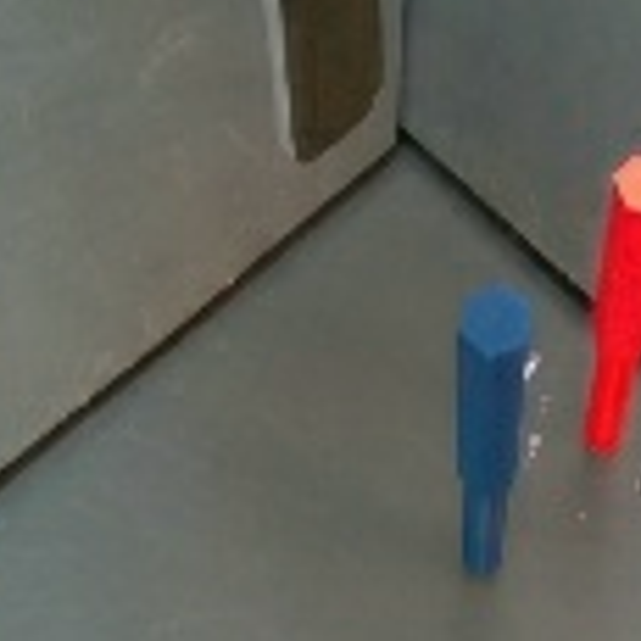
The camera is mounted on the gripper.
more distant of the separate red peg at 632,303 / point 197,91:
Point 197,91
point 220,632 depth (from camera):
0.321 metres
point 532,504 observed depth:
0.335 metres
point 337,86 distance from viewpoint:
0.130 metres
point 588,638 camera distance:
0.302 metres
